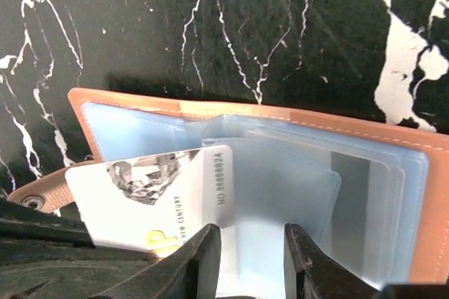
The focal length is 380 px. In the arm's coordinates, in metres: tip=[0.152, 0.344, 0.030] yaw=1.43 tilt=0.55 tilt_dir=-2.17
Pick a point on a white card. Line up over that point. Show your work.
White card: at (148, 198)
Spot straight below the gripper: (258, 222)
Error right in the image ≈ -0.030 m
Error up in the image ≈ 0.019 m
Image right, in the arm's axes = (cos(yaw), sin(yaw)) = (cos(1.43), sin(1.43)) = (0.140, 0.990)
Image up, in the arm's axes = (-sin(yaw), cos(yaw)) = (-0.990, 0.140)
Move = error right × image right + error up × image up = -0.030 × (0.140, 0.990) + 0.019 × (-0.990, 0.140) = (-0.023, -0.027) m
New position = tip + move = (0.152, 0.344) + (-0.023, -0.027) = (0.129, 0.317) m
Length of the move = √((-0.023)² + (-0.027)²) = 0.035 m
Lined up before moving (within 0.02 m)? 0.035 ≥ 0.02, so no
